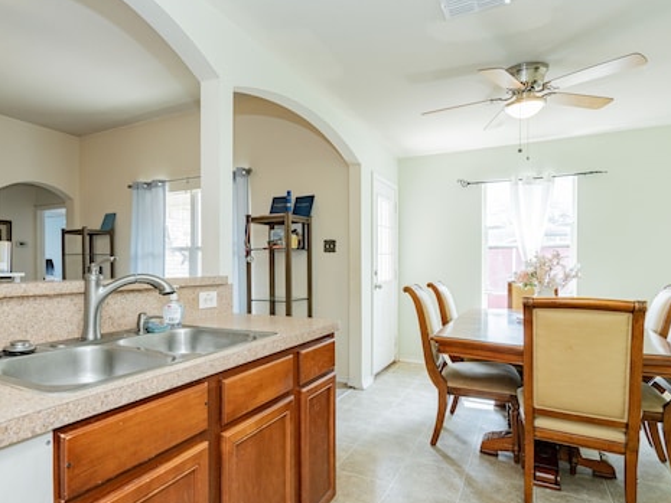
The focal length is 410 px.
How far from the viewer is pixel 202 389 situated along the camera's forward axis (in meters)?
1.11

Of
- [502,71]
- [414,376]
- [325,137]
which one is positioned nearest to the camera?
[502,71]

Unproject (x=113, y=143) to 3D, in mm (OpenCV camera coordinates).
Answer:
(-2645, -1279, 4708)

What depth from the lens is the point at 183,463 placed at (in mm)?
1032

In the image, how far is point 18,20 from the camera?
242 cm

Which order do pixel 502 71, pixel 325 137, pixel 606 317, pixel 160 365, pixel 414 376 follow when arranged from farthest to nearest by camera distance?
pixel 414 376, pixel 325 137, pixel 502 71, pixel 606 317, pixel 160 365

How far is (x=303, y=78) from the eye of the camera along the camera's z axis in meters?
2.99

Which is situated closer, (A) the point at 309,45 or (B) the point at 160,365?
(B) the point at 160,365

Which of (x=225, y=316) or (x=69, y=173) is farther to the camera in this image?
(x=69, y=173)

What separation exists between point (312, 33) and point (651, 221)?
373 centimetres

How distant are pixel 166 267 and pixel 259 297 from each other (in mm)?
1139

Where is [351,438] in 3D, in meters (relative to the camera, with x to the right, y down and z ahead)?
(0.10, 1.30, 2.81)

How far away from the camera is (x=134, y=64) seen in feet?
9.95

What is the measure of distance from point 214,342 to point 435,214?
12.6 feet

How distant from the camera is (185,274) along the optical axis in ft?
14.1

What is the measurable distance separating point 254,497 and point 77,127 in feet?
15.7

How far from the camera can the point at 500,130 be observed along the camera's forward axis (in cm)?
427

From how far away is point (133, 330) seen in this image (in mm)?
1544

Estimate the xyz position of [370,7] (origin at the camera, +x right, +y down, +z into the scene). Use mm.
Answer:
(167, -1266, 2227)

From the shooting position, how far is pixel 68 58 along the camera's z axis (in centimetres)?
291

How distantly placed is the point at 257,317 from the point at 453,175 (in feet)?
11.8

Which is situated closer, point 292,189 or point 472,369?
point 472,369

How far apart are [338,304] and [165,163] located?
244cm
